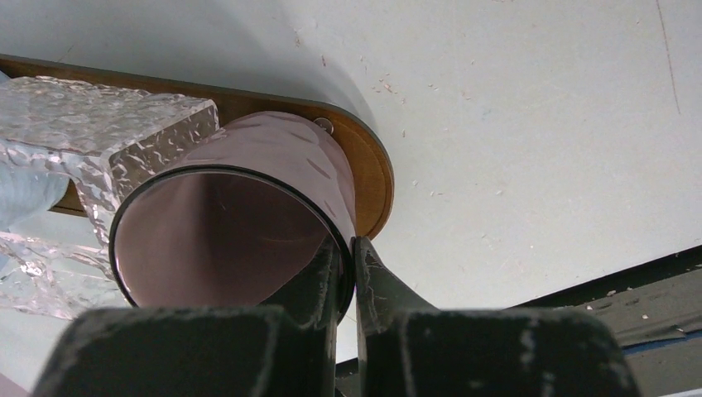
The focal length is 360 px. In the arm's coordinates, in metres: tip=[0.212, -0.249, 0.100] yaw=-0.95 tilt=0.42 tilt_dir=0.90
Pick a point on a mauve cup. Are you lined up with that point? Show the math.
Mauve cup: pixel (223, 225)
Going straight down, the gripper lands at: (363, 183)
Gap right in the picture ≈ -0.068 m
Gap up in the picture ≈ -0.009 m
Picture right, in the arm's axes = (cos(yaw), sin(yaw)) = (cos(-0.95), sin(-0.95)) = (0.582, -0.813)
Picture up, in the arm's axes = (-sin(yaw), cos(yaw)) = (0.813, 0.582)
Move = gap right · picture right + gap up · picture up = -0.068 · (0.582, -0.813) + (-0.009) · (0.813, 0.582) = (-0.047, 0.050) m
Goal = tip + move = (0.212, -0.249) + (-0.047, 0.050) = (0.165, -0.199) m
Length of the move = √((-0.047)² + 0.050²) = 0.069 m
Lined up (within 0.02 m)? 0.069 ≥ 0.02, so no
